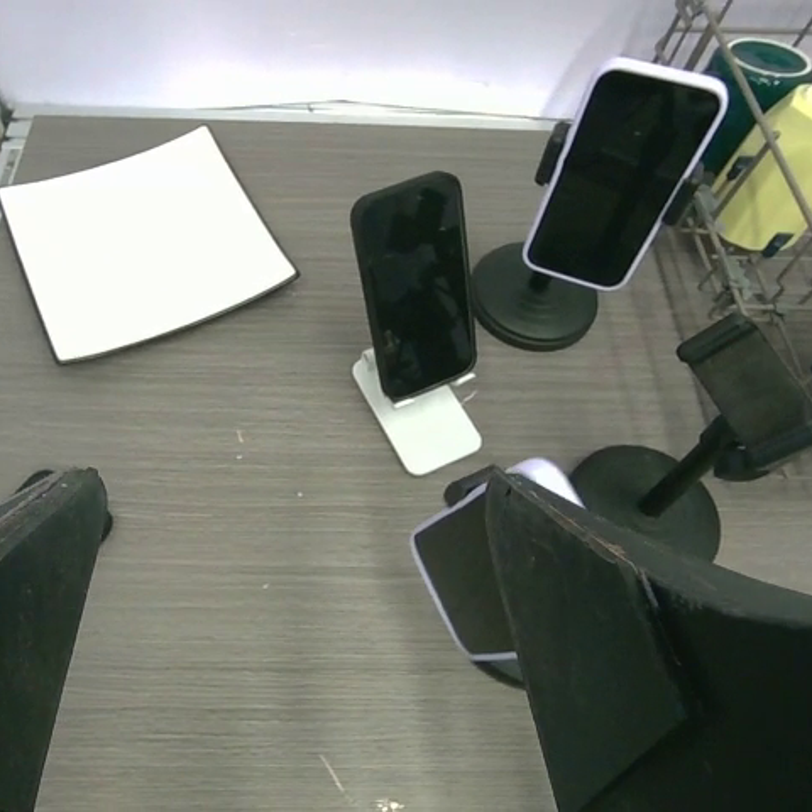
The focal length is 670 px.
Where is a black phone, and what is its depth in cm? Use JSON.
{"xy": [410, 237], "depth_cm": 41.8}
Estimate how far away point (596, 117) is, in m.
0.390
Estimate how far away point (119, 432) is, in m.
0.521
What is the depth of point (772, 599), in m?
0.077
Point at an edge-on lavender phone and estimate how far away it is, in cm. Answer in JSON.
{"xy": [647, 122], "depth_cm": 38.2}
